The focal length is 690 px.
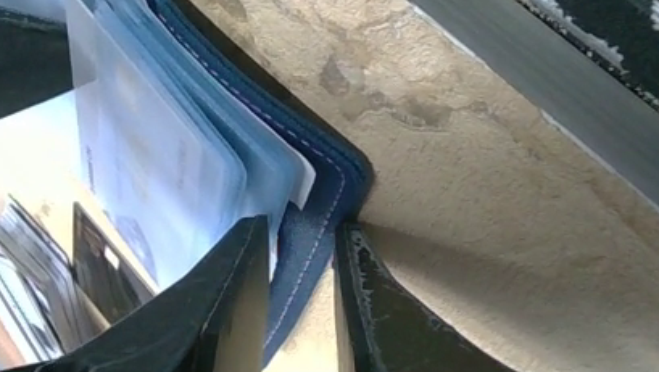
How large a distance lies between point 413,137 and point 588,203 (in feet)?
0.106

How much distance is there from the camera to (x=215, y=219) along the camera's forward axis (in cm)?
16.7

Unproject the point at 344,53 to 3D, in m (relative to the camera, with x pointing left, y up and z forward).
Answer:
(-0.003, 0.024, 0.122)

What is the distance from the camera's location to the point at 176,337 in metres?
0.085

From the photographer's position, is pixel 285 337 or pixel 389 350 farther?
pixel 285 337

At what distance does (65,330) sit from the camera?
34.9 centimetres

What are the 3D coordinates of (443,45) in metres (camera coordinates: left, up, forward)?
(-0.018, 0.022, 0.106)

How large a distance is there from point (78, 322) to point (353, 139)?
27.0 cm

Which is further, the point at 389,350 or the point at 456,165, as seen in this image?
the point at 456,165

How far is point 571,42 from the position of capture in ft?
0.299

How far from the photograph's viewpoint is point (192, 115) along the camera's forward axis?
5.93 inches

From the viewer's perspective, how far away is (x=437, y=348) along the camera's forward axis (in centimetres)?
8.1

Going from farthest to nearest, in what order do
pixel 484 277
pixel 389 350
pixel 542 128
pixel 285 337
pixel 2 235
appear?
pixel 2 235
pixel 285 337
pixel 484 277
pixel 542 128
pixel 389 350

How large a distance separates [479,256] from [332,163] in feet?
0.108

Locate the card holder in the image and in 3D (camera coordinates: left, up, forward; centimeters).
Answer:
(323, 190), at (0.1, -0.1, 14.4)

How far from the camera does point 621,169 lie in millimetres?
96

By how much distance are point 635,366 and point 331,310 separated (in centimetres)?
8.0

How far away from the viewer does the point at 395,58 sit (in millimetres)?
114
